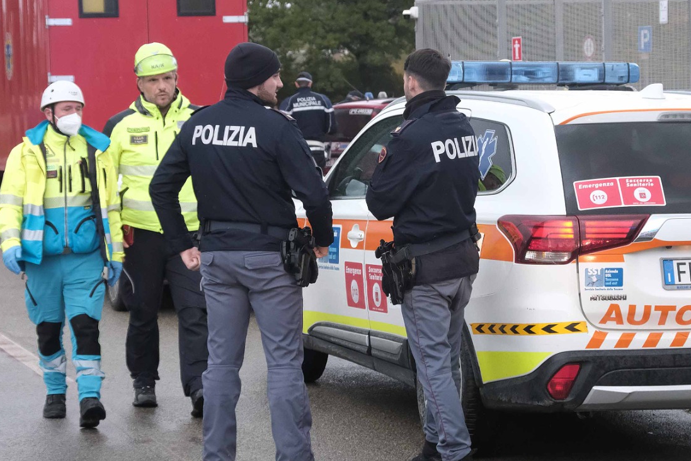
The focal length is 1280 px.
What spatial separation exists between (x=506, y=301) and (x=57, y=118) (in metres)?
2.77

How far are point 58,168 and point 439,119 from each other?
2468 millimetres

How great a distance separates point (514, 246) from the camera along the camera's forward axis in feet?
17.7

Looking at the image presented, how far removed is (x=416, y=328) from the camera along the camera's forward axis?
17.6 feet

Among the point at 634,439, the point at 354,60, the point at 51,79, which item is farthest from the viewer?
the point at 354,60

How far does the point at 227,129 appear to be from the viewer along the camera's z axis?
5379 mm

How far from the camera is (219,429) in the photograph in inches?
218

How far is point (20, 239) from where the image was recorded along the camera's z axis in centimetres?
670

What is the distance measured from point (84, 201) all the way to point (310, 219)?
1.89 metres

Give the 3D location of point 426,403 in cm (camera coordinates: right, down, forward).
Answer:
(35, 75, 554)

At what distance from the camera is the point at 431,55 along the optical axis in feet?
17.9

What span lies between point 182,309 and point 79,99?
126cm

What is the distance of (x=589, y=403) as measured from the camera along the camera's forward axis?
530 cm

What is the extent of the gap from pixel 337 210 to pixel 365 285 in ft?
1.69

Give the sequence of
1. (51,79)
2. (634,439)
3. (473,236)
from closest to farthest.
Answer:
1. (473,236)
2. (634,439)
3. (51,79)

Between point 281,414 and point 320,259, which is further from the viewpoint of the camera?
point 320,259

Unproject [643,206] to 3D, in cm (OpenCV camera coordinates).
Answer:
(125, -10, 533)

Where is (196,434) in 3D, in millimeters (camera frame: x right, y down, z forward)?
(-758, 1040, 6537)

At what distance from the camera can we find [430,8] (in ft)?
60.6

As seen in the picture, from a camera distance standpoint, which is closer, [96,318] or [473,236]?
[473,236]

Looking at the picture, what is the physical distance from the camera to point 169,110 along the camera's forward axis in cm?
717

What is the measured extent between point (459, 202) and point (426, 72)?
0.58 m

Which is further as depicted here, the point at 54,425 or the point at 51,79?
the point at 51,79
